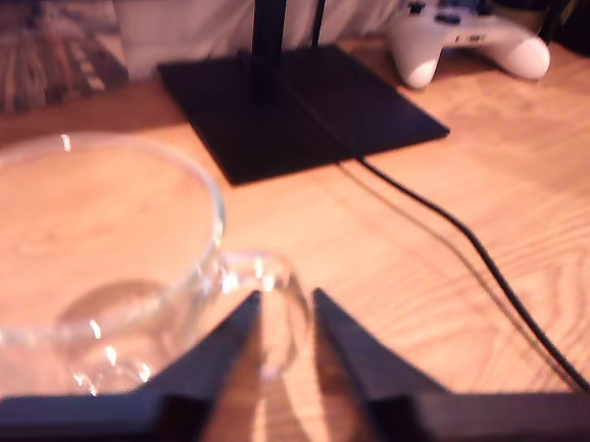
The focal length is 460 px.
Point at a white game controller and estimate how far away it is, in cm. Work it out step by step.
Pixel: (421, 29)
Edges: (389, 47), (536, 36)
Span in pixels = sqrt((536 - 389)**2 + (47 - 36)**2) = 147 px
Actual span ~ 14.1 cm
Depth = focal length * actual span / span in pixels = 460 * 14.1 / 147 = 44.1 cm
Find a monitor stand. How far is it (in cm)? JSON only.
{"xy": [255, 131], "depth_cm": 33.9}
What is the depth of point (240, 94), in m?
0.38
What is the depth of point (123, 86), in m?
0.39
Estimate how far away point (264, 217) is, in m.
0.27
